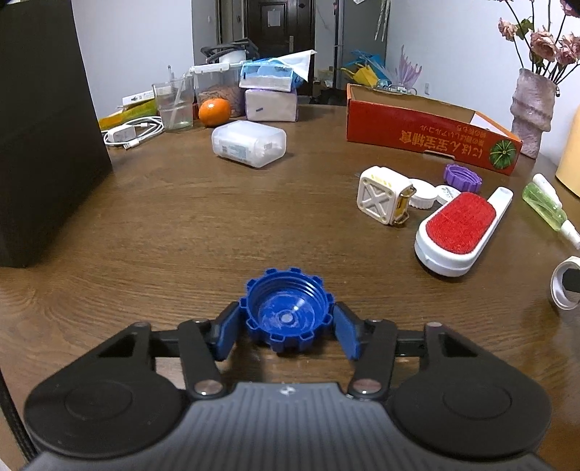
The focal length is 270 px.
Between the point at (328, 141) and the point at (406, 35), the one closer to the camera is the point at (328, 141).
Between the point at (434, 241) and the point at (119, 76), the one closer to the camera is the point at (434, 241).
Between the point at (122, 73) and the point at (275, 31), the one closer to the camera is the point at (122, 73).
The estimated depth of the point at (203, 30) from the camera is 2.16 meters.
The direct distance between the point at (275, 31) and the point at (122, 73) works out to 2.71 meters.
